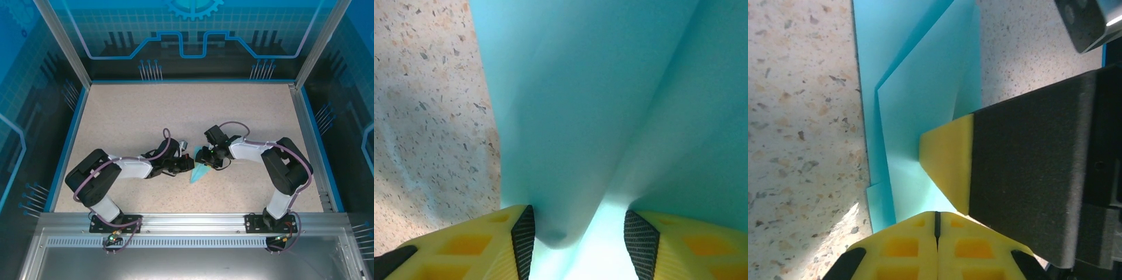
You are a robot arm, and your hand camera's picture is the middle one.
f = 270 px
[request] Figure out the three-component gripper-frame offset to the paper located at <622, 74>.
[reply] 0.9 cm right / 5.1 cm up / 0.1 cm forward
